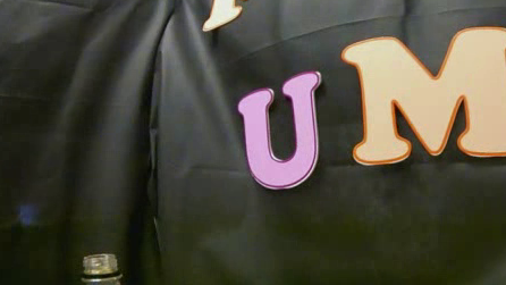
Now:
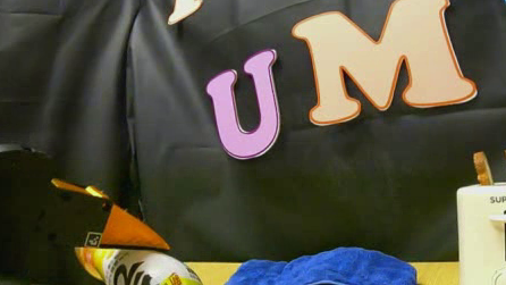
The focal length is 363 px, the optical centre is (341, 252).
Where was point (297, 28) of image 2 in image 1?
[348, 52]
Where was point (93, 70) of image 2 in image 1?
[119, 73]
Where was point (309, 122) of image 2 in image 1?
[352, 159]
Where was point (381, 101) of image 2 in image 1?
[434, 145]
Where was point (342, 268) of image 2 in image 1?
out of view
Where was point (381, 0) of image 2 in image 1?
[441, 30]
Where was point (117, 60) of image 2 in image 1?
[145, 64]
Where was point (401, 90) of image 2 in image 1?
[456, 134]
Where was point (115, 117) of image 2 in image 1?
[136, 126]
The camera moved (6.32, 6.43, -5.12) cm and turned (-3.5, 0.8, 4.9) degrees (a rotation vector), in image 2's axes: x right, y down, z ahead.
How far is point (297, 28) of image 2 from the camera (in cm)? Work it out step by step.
Same point in image 1: (348, 52)
Lens distortion: too large to triangulate
Depth by eye ≈ 71.9 cm
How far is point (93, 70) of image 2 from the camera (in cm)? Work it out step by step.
Same point in image 1: (119, 73)
Lens distortion: too large to triangulate
Depth by eye ≈ 93.6 cm
